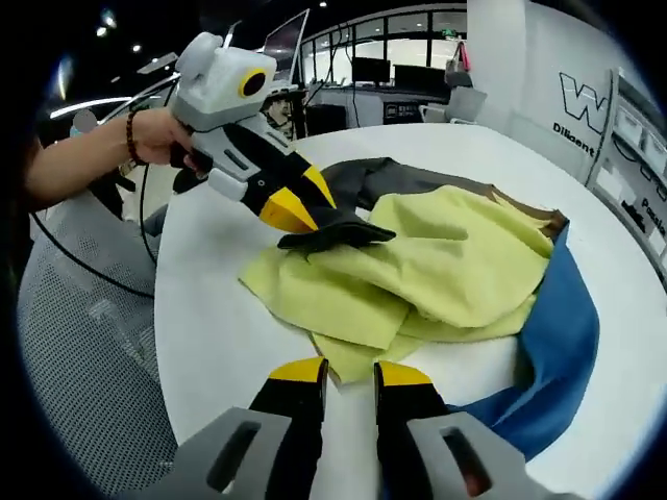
Q: camera to the surface at 322,370 distance pls
A: 9.4 centimeters.
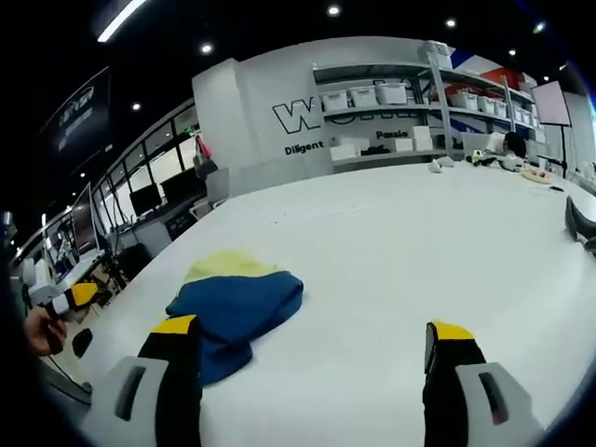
Q: camera to the surface at 192,203 distance pls
A: 215.3 centimeters.
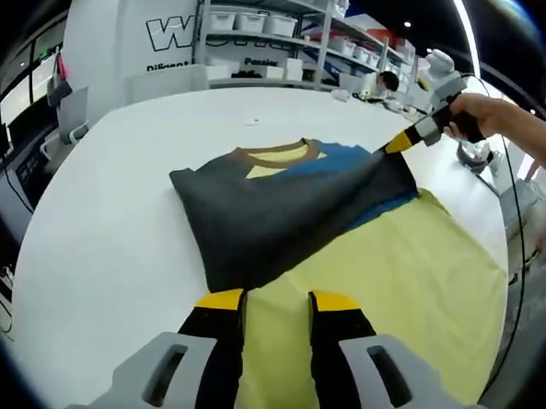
Q: camera to the surface at 124,113 distance pls
A: 49.9 centimeters.
